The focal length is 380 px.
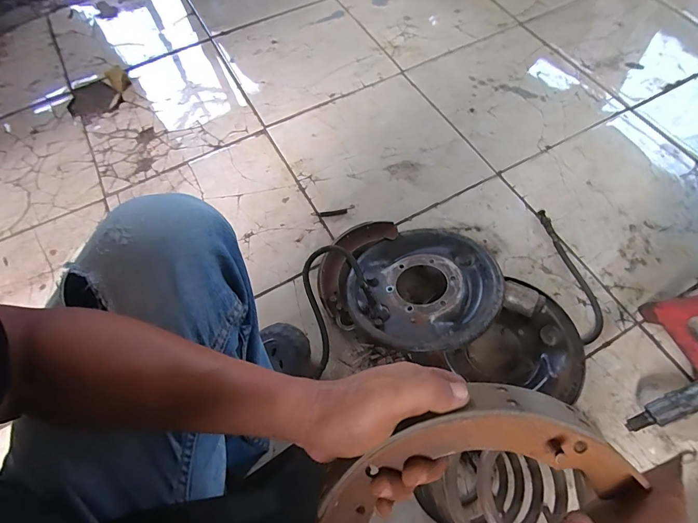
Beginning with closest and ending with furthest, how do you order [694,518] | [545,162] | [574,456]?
[574,456], [694,518], [545,162]

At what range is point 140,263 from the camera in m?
0.304

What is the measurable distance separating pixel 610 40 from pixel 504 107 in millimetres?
385

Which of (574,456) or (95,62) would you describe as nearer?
(574,456)

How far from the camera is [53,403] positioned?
10.32 inches

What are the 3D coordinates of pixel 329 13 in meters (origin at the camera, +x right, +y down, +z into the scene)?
(-0.058, -0.714, 1.102)

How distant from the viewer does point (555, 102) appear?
0.950 m

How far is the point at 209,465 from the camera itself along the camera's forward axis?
36.9 centimetres

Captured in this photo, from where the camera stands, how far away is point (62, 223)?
2.749 ft

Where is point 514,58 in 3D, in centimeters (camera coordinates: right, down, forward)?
(43.9, -53.9, 101.5)

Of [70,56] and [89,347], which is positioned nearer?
[89,347]

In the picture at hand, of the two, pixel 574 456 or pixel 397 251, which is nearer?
pixel 574 456

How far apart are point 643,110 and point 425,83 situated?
530mm

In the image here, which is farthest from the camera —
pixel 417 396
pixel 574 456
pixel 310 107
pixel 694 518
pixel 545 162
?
pixel 310 107

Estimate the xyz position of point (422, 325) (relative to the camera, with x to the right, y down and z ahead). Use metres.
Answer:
(0.122, 0.106, 0.633)

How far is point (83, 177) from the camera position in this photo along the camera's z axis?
2.948 ft

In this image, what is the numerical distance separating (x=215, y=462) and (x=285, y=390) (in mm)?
188

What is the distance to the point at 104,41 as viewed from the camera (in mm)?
1080

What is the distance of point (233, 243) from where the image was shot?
377 millimetres

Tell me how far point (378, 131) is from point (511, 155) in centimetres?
31.8

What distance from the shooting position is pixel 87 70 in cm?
101.7

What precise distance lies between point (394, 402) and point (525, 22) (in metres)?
1.253

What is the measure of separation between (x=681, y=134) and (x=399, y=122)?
0.654 meters
